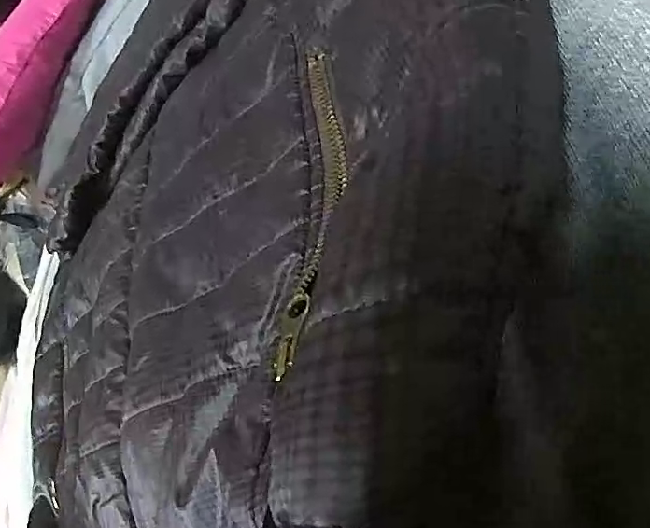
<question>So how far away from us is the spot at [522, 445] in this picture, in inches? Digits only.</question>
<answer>5.2</answer>
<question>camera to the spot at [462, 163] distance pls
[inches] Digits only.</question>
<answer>5.1</answer>
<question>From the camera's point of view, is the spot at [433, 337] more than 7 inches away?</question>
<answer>no</answer>
